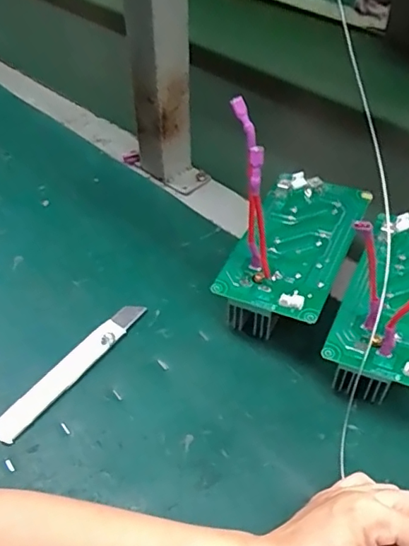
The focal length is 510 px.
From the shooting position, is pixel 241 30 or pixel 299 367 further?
pixel 241 30

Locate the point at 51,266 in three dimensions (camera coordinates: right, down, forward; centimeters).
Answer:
(-14.5, -0.5, 47.9)

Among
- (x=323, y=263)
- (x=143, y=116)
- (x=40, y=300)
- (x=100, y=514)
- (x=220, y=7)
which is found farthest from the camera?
(x=220, y=7)

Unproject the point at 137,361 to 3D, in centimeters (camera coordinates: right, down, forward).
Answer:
(-5.4, 7.1, 40.2)

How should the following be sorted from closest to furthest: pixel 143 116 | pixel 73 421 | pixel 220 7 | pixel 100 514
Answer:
pixel 100 514 → pixel 73 421 → pixel 143 116 → pixel 220 7

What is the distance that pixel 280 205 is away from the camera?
1.492ft

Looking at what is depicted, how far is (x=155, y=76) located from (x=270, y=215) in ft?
0.554

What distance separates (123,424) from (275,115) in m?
0.578

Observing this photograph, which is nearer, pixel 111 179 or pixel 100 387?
pixel 100 387

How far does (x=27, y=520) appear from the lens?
256 mm

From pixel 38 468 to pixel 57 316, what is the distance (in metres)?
0.141

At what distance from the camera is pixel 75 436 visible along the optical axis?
0.356 m

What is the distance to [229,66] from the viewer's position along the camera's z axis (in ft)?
2.432

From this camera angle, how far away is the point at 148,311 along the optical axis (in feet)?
1.440

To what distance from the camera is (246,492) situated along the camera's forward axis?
1.076ft

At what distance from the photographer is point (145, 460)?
34.1cm

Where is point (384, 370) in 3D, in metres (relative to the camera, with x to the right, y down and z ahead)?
(0.116, 0.064, 0.335)

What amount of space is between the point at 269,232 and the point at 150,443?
0.633 feet

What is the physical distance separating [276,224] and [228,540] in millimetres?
254

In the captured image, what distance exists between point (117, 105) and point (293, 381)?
0.843 m

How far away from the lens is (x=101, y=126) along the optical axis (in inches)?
25.21

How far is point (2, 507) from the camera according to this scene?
25.9cm
